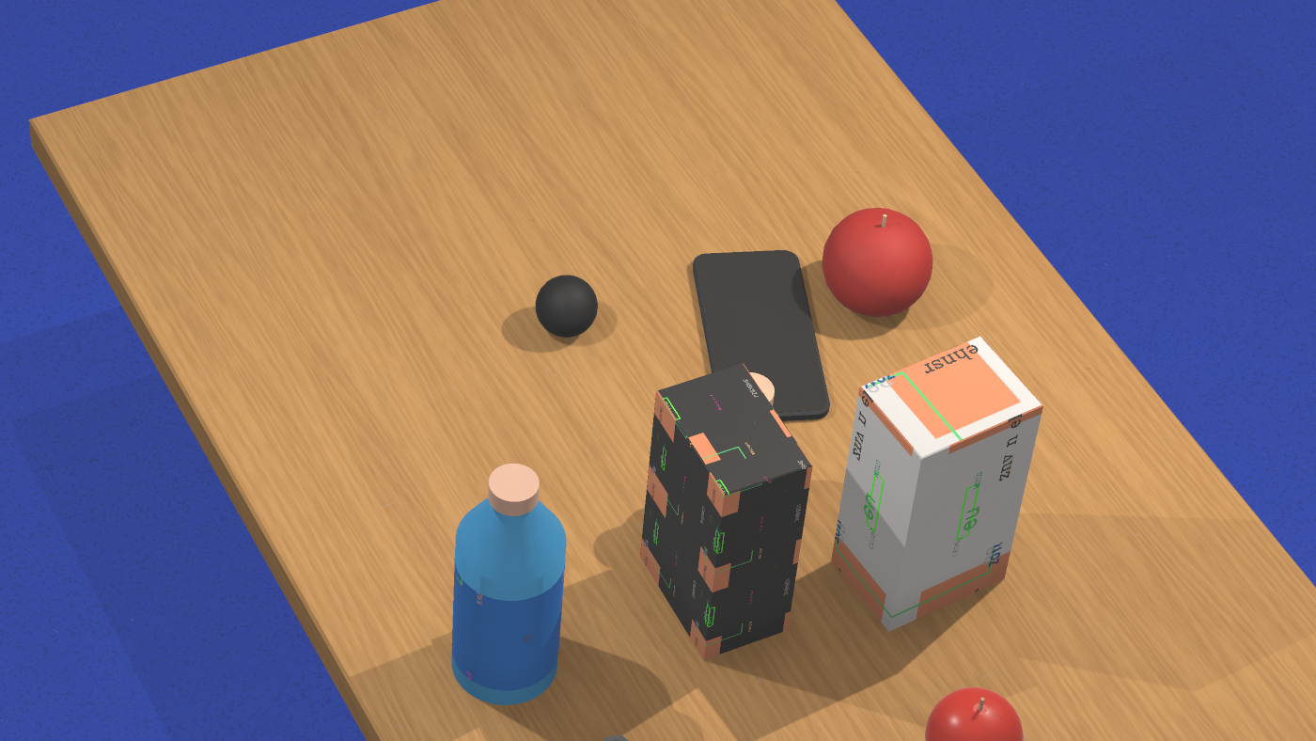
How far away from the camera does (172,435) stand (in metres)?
3.393

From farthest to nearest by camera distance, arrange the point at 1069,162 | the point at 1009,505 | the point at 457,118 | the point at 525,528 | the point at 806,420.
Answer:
the point at 1069,162
the point at 457,118
the point at 806,420
the point at 1009,505
the point at 525,528

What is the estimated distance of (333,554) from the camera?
2134mm

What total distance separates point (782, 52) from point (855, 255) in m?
0.282

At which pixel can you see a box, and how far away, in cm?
(724, 510), 198.8 cm

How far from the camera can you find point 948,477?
2.029 metres

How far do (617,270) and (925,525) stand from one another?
373mm

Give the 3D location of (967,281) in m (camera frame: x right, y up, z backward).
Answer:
(0.219, 0.063, -2.340)

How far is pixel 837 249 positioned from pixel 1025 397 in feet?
0.910

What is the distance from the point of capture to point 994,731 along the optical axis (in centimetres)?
200.7

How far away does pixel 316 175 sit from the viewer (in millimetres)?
2369

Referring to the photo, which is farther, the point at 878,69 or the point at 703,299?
the point at 878,69

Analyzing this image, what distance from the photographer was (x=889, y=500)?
2.053 meters

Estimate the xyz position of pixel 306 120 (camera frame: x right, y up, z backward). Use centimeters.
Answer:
(-25.5, 18.1, -240.7)

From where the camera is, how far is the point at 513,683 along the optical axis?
204.5 centimetres

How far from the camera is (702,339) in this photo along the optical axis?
7.494 feet

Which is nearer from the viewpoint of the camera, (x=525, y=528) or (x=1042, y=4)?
(x=525, y=528)

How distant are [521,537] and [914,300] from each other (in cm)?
43.7
